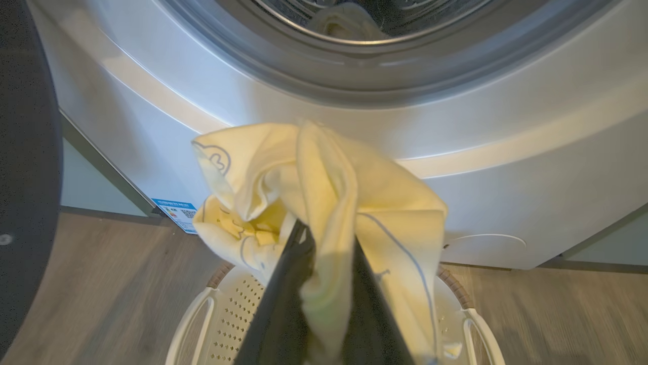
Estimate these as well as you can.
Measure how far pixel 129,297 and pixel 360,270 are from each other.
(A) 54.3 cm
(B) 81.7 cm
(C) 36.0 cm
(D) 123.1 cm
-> A
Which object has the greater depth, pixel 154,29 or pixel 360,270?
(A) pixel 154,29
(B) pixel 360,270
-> A
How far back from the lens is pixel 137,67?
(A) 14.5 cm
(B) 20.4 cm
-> B
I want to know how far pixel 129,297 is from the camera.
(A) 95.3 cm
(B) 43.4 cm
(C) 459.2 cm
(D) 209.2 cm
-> B
